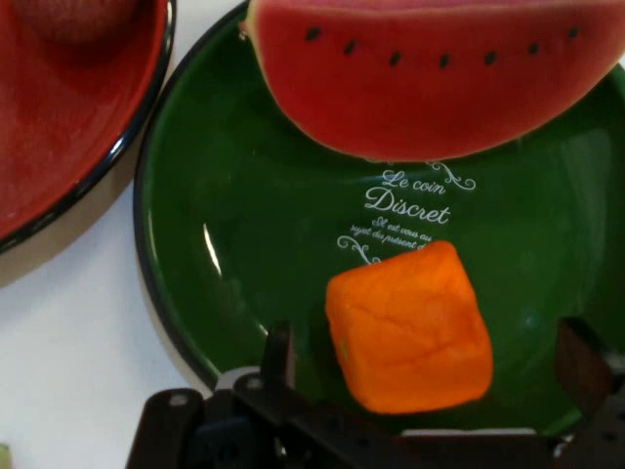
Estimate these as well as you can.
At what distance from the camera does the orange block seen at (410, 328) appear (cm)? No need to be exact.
about 21 centimeters
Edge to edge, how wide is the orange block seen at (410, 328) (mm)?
about 57 millimeters
